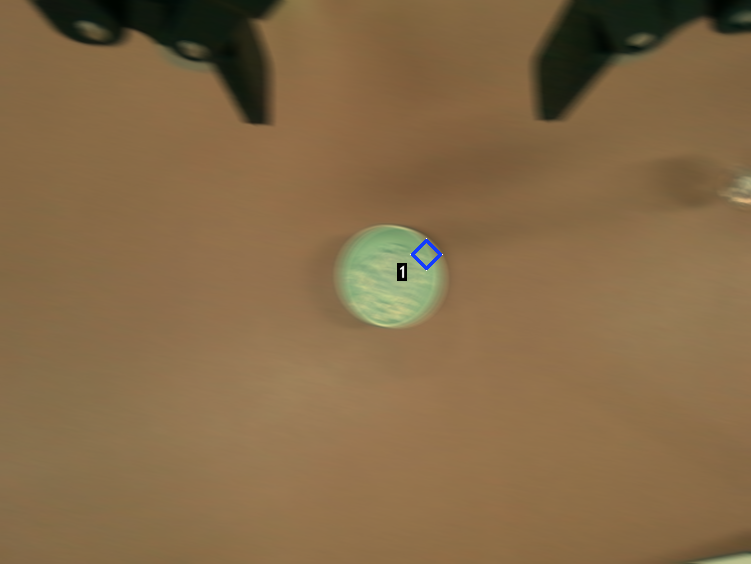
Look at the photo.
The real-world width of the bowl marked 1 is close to 14 cm.
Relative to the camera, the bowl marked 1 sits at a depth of 62 cm.
